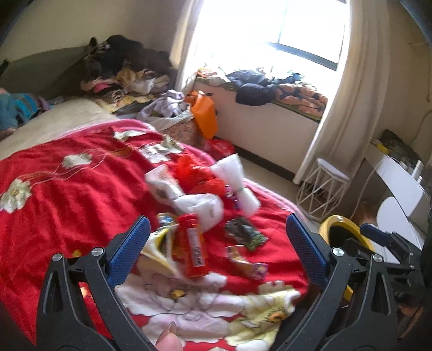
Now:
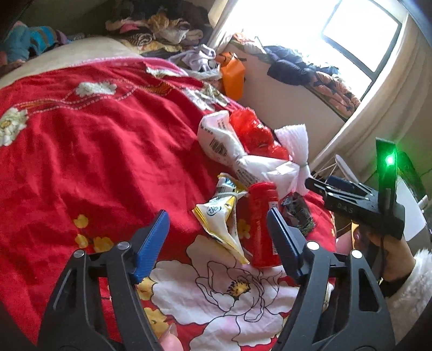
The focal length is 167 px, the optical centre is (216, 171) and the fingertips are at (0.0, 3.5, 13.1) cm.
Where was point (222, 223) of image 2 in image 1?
[154, 248]
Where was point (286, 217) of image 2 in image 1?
[229, 238]
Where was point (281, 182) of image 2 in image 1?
[202, 211]
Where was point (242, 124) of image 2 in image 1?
[183, 169]
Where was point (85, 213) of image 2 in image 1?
[79, 248]
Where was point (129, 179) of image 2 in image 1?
[100, 225]
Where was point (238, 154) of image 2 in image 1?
[174, 196]
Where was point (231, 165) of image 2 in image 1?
[171, 205]
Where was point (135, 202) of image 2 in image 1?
[104, 239]
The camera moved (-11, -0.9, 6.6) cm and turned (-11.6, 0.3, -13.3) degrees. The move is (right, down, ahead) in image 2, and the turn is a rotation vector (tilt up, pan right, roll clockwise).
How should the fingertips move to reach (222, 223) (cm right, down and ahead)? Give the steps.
Same point in image 1: (154, 248)
Lens distortion: too large to triangulate
Estimated depth ≈ 14.3 cm
Right of the camera ≈ 0.6 cm
Down from the camera ≈ 4.6 cm
From the fingertips = (right, down, depth) - fingertips = (0.6, 4.6, 14.3) - (0.0, 3.5, 13.1) = (0.6, 1.1, 1.2) cm
Is that point where the fingertips would close? maybe
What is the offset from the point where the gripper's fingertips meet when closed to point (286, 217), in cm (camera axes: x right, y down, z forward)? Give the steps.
Same point in image 1: (229, 238)
Lens distortion: too large to triangulate
Estimated depth ≈ 24.2 cm
Right of the camera ≈ 11.3 cm
Down from the camera ≈ 7.3 cm
From the fingertips = (right, down, depth) - fingertips = (11.3, 7.3, 24.2) - (0.0, 3.5, 13.1) = (11.3, 3.8, 11.1) cm
Is that point where the fingertips would close? no
